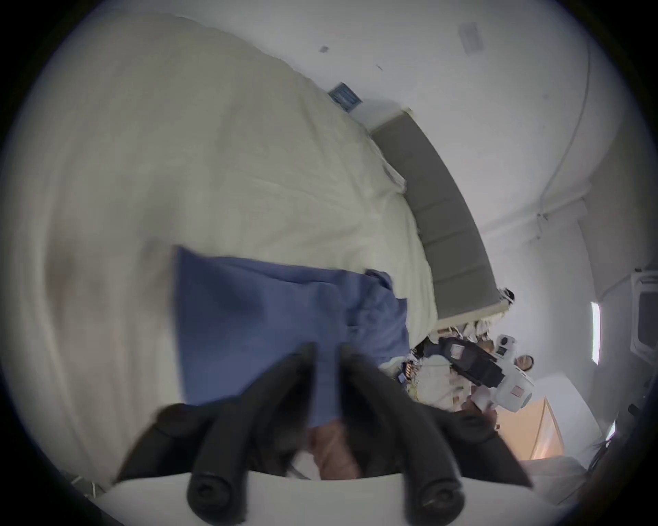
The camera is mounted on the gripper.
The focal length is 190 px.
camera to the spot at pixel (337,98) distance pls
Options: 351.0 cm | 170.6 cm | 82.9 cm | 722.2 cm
82.9 cm
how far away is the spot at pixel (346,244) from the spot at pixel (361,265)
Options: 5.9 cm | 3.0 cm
5.9 cm
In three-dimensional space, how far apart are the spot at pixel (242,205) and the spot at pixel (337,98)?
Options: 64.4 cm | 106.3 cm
106.3 cm
